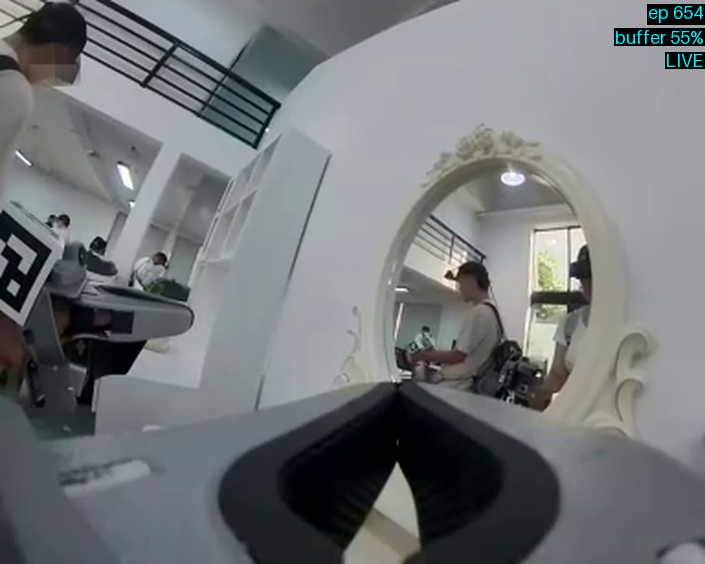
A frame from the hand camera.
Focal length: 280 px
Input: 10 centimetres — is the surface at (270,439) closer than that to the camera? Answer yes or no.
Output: yes
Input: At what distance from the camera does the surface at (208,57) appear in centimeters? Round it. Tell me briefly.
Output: That's 281 centimetres.
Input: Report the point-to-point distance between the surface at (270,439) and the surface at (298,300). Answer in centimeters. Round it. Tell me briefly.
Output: Estimated: 101 centimetres.
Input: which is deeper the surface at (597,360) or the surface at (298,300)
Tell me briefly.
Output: the surface at (298,300)
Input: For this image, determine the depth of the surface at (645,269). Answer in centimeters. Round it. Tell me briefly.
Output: Roughly 27 centimetres.
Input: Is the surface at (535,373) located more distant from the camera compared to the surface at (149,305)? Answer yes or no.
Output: yes
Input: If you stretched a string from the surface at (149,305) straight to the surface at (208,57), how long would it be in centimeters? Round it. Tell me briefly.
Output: roughly 428 centimetres
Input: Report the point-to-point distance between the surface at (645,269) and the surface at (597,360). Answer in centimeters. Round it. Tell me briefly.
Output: 16 centimetres
